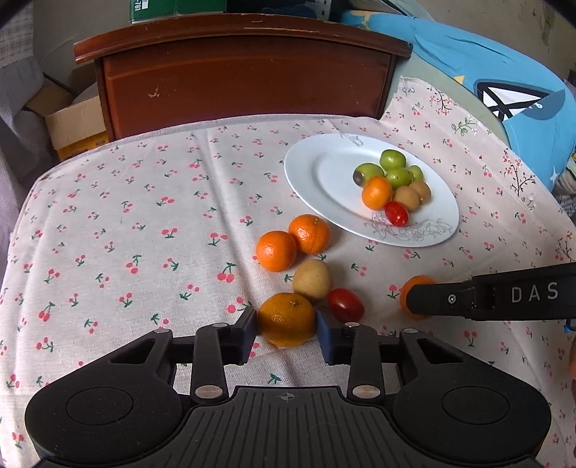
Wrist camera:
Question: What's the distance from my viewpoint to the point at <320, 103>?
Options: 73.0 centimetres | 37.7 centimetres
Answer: 37.7 centimetres

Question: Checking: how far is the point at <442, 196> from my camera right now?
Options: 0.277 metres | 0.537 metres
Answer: 0.277 metres

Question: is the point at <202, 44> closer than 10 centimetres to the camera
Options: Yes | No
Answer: No

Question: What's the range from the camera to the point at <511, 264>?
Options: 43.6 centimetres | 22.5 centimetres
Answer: 22.5 centimetres

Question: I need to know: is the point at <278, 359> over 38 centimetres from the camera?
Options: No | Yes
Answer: No

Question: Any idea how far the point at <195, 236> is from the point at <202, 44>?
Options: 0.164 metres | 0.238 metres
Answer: 0.238 metres

